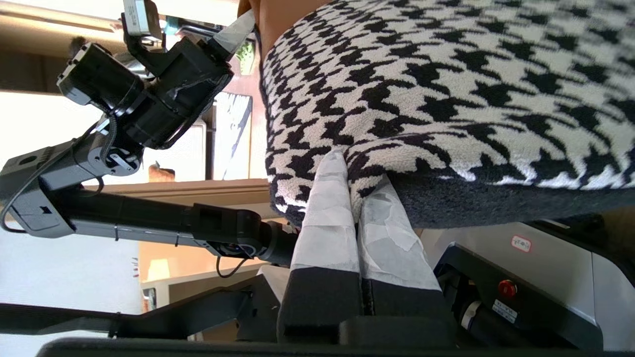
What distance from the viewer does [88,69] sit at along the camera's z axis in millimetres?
359

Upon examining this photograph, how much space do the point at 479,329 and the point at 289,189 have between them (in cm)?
59.7

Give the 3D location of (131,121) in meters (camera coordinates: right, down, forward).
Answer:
(-0.234, -0.072, 0.391)

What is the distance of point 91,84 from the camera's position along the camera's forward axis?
0.362 meters

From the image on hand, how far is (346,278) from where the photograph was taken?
0.081 metres

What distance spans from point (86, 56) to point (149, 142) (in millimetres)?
114

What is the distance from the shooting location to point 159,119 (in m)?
0.392

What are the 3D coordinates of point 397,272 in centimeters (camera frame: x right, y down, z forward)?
(2.0, 2.4, 8.3)

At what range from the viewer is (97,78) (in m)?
0.364

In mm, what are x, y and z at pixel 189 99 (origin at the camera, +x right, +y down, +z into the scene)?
(-159, -97, 387)

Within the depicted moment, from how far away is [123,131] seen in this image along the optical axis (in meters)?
0.396

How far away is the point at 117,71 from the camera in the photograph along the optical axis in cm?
37.1

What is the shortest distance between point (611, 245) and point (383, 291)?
535 mm

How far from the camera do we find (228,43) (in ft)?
1.212

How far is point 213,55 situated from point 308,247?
1.129ft

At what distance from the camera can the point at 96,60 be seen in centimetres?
36.3

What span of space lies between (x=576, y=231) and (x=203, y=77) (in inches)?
22.30
